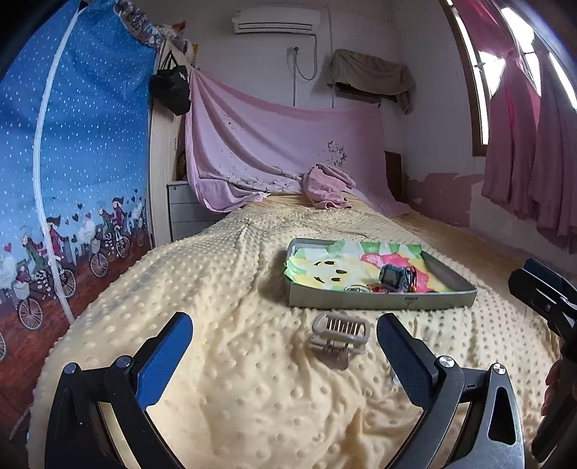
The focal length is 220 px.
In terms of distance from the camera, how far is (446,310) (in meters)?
0.286

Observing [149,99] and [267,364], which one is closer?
[267,364]

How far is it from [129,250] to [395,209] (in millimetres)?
1725

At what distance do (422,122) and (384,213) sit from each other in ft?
2.993

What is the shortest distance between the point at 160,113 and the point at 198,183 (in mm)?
562

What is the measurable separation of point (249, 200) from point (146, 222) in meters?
0.619

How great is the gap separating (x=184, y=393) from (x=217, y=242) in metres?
0.425

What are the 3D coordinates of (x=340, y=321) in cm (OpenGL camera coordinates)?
(6.2, -7.8, -23.2)

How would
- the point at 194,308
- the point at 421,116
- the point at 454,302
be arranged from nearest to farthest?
the point at 194,308 < the point at 454,302 < the point at 421,116

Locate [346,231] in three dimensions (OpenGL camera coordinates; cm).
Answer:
(21.6, 7.1, -76.1)

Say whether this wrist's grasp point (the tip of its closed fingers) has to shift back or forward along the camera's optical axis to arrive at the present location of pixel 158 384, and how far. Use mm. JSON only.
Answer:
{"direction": "back", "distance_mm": 65}

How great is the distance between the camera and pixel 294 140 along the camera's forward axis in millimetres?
1638

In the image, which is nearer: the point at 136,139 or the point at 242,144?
the point at 136,139

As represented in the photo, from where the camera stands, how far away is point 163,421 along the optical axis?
0.089 m

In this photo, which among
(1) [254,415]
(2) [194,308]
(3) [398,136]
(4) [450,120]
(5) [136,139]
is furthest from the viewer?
(3) [398,136]

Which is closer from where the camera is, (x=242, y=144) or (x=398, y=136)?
(x=242, y=144)

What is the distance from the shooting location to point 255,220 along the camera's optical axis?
0.743 m

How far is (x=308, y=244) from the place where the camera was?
1.735 feet

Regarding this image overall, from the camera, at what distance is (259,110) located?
155.6cm

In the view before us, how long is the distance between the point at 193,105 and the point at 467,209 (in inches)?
82.89

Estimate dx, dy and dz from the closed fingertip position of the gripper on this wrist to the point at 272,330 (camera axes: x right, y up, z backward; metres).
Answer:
(-0.014, -0.057, -0.117)

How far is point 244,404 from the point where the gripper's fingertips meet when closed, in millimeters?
96

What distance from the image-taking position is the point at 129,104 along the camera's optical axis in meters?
0.664

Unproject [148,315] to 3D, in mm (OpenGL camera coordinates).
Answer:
(-137, -64, -187)

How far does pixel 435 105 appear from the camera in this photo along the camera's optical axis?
1142mm

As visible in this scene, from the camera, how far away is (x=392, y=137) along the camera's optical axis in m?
1.694

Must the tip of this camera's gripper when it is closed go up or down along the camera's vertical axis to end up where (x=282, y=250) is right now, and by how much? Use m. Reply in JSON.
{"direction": "up", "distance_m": 0.037}
